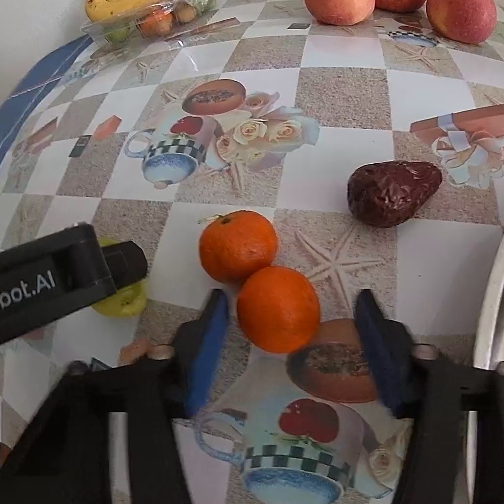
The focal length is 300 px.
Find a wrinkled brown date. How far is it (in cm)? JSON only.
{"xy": [392, 192], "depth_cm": 12.8}
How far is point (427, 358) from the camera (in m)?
0.072
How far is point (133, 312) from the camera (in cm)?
12.9
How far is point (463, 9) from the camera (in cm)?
19.0
